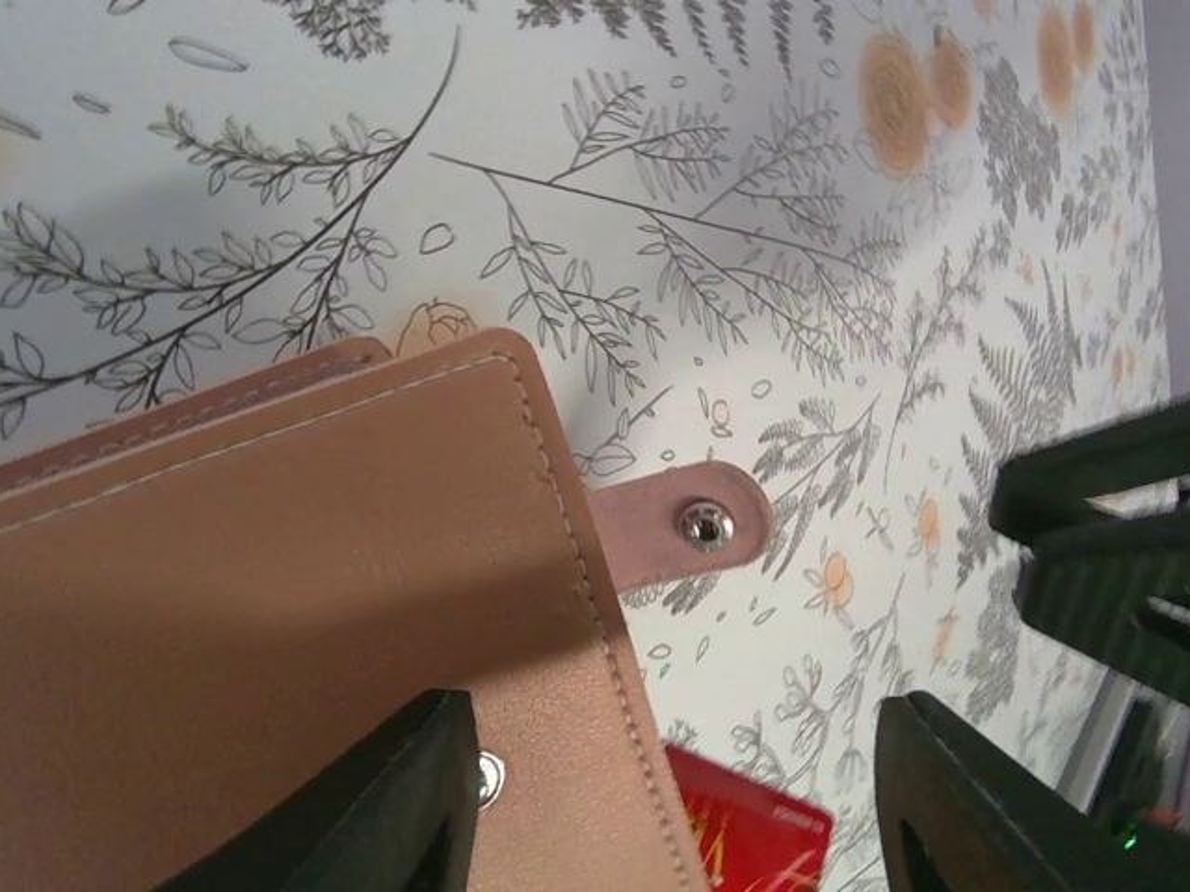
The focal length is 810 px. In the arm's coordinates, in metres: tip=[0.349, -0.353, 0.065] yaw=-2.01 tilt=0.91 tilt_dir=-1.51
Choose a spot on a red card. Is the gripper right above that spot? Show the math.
Red card: pixel (763, 835)
Spot straight below the gripper: (587, 701)
Offset right in the image ~ 0.090 m
Offset up in the image ~ -0.070 m
Image right, in the arm's axes = (cos(yaw), sin(yaw)) = (cos(-2.01), sin(-2.01)) = (-0.425, -0.905)
Image up, in the arm's axes = (-sin(yaw), cos(yaw)) = (0.905, -0.425)
Move = offset right * image right + offset up * image up = 0.090 * (-0.425, -0.905) + (-0.070) * (0.905, -0.425) = (-0.102, -0.052) m
Goal = tip + move = (0.349, -0.353) + (-0.102, -0.052) = (0.247, -0.405) m
Distance to move = sqrt((-0.102)**2 + (-0.052)**2) = 0.114 m
Lined up (within 0.02 m)? 0.114 >= 0.02, so no
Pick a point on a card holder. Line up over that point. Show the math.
Card holder: pixel (166, 614)
Spot straight below the gripper: (587, 701)
Offset right in the image ~ -0.045 m
Offset up in the image ~ 0.019 m
Image right, in the arm's axes = (cos(yaw), sin(yaw)) = (cos(-2.01), sin(-2.01)) = (-0.425, -0.905)
Image up, in the arm's axes = (-sin(yaw), cos(yaw)) = (0.905, -0.425)
Move = offset right * image right + offset up * image up = -0.045 * (-0.425, -0.905) + 0.019 * (0.905, -0.425) = (0.036, 0.033) m
Goal = tip + move = (0.349, -0.353) + (0.036, 0.033) = (0.385, -0.320) m
Distance to move = sqrt(0.036**2 + 0.033**2) = 0.049 m
Lined up already (within 0.02 m)? 0.049 >= 0.02, so no
